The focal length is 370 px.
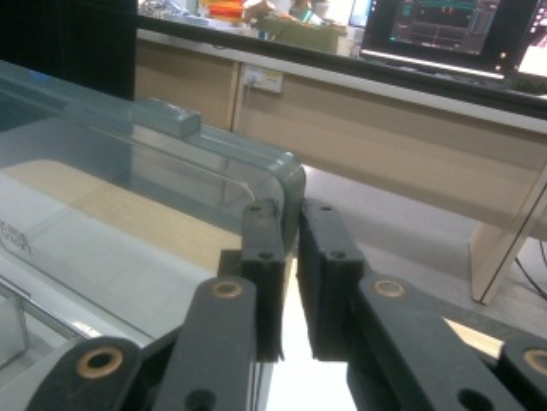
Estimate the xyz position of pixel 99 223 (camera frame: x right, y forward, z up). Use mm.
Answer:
(-91, 190, -9)

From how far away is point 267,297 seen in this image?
0.259 ft

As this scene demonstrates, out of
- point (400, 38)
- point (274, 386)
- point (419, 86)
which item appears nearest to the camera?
point (274, 386)

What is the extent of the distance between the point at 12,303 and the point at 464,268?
184.7 centimetres

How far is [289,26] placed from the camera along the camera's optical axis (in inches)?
64.60

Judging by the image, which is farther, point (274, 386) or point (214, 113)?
point (214, 113)

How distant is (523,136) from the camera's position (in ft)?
4.091

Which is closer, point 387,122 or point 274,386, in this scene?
point 274,386

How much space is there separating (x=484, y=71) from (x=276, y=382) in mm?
1732

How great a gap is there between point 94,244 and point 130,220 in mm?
35

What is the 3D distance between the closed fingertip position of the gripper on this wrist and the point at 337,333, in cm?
3.8

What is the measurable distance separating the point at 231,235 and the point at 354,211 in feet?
6.446

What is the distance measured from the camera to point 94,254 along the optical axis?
200 millimetres

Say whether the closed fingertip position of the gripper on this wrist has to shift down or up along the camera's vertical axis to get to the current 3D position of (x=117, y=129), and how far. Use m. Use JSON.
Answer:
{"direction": "up", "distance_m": 0.040}

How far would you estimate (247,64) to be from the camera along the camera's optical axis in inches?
59.47

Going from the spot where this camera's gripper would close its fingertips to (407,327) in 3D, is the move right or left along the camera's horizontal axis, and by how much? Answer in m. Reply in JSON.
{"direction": "right", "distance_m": 0.019}

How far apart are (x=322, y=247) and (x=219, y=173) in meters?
0.059

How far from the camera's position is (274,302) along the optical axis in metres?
0.080

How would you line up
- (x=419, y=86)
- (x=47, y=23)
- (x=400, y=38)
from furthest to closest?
1. (x=400, y=38)
2. (x=47, y=23)
3. (x=419, y=86)

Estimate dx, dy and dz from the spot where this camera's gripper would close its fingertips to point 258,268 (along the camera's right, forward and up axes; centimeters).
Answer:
(-0.6, -3.5, -0.5)

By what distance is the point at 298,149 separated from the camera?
62.81 inches

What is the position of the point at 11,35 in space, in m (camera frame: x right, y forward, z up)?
(-0.740, 0.998, 0.480)

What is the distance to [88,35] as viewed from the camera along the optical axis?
116.8cm

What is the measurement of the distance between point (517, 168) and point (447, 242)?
2.341 ft

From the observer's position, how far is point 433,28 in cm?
158.7

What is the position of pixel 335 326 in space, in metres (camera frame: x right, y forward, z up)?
(0.013, 0.081, -0.026)

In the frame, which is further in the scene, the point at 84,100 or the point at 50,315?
the point at 50,315
